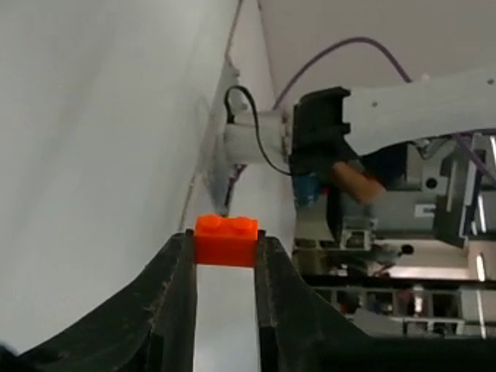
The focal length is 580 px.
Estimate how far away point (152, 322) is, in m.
0.088
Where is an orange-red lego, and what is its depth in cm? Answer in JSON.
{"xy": [224, 240], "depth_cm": 14.2}
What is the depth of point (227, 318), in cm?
73.2
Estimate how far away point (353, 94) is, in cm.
63.9
